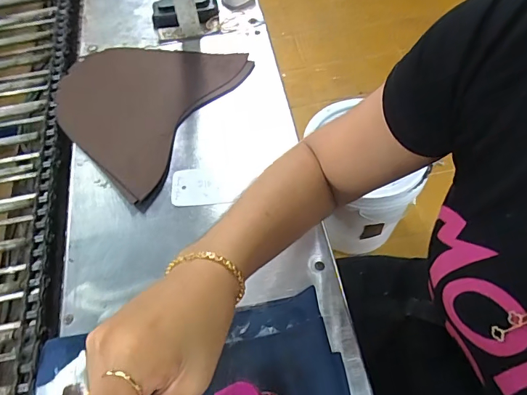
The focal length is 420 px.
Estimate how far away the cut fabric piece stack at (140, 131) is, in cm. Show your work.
Edge pixels: (245, 54), (129, 202)
Physical size ≈ 27.2 cm
Apparent size = √((245 − 129)² + (202 − 54)²) = 188 px
Distance = focal length × physical size ÷ apparent size = 420 × 27.2 ÷ 188 = 60.8 cm
